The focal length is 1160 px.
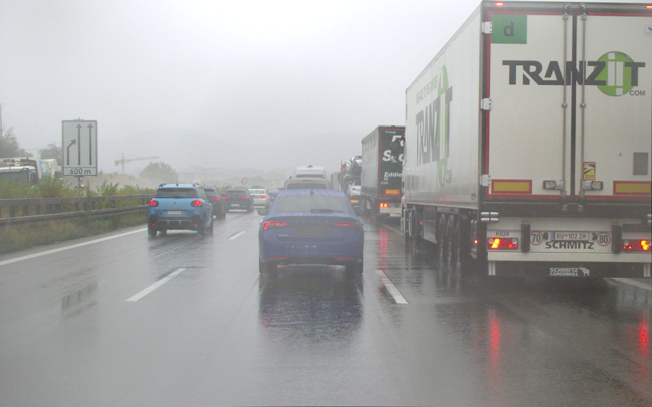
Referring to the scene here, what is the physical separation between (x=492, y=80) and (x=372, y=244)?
13.0 feet

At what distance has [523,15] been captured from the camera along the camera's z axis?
15812mm

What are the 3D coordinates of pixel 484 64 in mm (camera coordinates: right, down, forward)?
(2189, -1831, 15834)

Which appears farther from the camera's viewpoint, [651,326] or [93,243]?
[651,326]

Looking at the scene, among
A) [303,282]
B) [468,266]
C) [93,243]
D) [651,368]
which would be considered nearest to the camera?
[468,266]

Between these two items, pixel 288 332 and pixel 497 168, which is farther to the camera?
pixel 288 332

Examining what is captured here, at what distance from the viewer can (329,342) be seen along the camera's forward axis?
18.4 m

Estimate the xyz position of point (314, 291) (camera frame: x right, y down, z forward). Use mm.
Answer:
(-149, 1455, 18467)

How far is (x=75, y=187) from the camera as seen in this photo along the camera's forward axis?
1369 inches

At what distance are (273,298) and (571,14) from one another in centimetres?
639

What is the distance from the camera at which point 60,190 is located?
3396 centimetres

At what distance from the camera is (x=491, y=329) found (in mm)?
16011

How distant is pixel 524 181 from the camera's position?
15.8m

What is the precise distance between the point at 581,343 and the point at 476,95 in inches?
1013

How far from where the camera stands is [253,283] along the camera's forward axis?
18.5 meters

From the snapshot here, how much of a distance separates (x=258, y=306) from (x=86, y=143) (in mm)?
24747

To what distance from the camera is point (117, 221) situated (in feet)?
132

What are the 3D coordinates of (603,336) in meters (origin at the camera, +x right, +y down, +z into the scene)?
(9.56, 4.65, 39.72)

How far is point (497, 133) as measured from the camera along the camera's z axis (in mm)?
15708

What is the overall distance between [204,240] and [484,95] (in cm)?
1958

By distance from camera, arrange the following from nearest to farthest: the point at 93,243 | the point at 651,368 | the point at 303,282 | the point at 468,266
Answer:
the point at 468,266, the point at 303,282, the point at 93,243, the point at 651,368

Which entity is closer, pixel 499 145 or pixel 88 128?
pixel 499 145

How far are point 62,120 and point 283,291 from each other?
25.0 m
